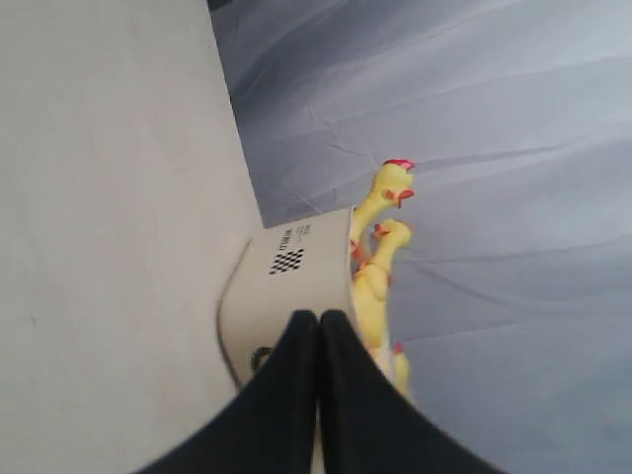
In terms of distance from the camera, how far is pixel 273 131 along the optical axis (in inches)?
33.33

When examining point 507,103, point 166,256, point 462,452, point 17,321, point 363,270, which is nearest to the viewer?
point 462,452

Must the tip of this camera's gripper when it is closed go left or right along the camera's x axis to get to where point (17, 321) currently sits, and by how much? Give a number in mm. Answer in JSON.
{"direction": "left", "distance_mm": 160}

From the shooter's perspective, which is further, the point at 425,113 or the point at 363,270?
the point at 425,113

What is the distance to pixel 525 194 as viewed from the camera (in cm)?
77.4

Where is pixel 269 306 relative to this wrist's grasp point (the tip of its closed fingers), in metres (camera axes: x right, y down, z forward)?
(-0.046, 0.058, 0.354)

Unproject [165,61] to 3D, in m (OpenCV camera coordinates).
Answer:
(-0.141, -0.145, 0.463)

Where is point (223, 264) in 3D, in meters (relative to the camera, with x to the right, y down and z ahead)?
(-0.102, 0.055, 0.541)

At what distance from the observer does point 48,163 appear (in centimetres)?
29.9

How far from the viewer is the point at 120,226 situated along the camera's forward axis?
1.194ft

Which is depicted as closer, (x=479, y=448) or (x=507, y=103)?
(x=507, y=103)

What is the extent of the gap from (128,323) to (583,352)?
74.9 centimetres

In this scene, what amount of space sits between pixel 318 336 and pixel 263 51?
2.823 ft

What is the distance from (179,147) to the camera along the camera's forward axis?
47.2 centimetres

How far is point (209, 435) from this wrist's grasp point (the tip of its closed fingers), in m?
0.06

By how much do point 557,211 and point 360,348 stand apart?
0.77m

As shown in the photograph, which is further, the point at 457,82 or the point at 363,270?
the point at 457,82

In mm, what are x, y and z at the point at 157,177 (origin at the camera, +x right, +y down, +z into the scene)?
(-137, -33, 425)

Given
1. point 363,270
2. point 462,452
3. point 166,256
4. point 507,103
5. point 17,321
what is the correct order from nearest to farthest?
1. point 462,452
2. point 17,321
3. point 166,256
4. point 363,270
5. point 507,103

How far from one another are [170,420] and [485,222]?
583mm

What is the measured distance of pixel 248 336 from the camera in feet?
1.57

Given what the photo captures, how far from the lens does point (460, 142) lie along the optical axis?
77.9cm

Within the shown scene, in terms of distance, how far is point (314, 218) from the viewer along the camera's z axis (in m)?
0.60

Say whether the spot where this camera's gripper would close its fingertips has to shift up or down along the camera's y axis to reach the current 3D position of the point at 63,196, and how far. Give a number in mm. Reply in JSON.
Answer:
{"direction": "up", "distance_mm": 44}

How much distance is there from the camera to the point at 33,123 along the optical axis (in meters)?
0.29

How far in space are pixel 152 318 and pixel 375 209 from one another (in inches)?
13.12

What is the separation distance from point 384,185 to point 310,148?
23.1 centimetres
